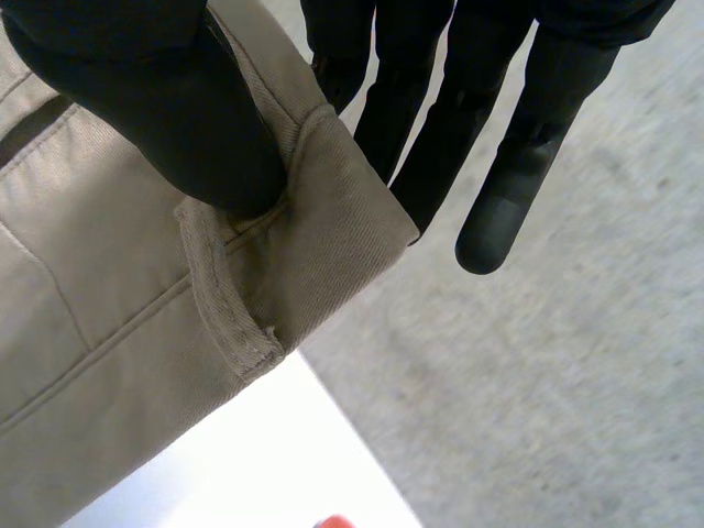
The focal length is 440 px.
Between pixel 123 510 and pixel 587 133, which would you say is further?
pixel 587 133

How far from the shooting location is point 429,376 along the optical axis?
701mm

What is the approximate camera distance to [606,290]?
611 millimetres

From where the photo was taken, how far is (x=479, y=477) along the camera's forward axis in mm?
688

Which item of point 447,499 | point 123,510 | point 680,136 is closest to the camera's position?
point 123,510

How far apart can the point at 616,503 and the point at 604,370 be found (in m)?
0.198

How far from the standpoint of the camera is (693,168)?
56.8 centimetres

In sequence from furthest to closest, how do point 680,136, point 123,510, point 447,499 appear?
point 447,499, point 680,136, point 123,510

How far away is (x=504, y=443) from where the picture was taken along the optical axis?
67.2cm

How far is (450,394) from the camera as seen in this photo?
2.272 ft

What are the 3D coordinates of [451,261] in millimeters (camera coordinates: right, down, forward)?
(160, 1, 674)

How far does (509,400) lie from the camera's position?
664 mm

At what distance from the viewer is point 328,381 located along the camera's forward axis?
75.8 cm

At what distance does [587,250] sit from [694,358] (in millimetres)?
198

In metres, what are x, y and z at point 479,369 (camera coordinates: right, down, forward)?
(0.204, 0.169, 0.675)

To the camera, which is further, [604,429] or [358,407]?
[358,407]

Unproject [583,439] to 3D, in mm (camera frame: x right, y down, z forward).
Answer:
(348, 265, 635)

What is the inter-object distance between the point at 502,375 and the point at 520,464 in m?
0.143

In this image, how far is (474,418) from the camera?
68.3 centimetres

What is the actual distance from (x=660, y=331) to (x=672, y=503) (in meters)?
0.244

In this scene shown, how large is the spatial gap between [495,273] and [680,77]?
0.349m

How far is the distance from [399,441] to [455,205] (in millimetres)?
401
